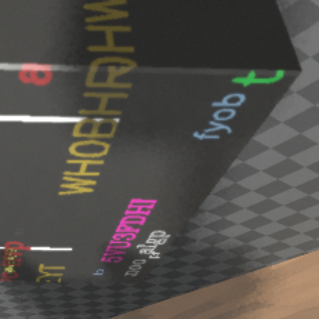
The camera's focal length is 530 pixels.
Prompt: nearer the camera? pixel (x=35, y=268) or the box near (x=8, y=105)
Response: The box near (x=8, y=105).

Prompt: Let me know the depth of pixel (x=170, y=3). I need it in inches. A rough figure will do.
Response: 5 in.

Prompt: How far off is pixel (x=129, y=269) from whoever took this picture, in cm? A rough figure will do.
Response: 21 cm.

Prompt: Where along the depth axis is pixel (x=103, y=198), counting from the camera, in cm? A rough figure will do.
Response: 16 cm.

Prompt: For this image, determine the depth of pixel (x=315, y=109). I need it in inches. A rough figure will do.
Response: 8 in.

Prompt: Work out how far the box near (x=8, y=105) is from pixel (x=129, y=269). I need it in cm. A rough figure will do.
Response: 11 cm.

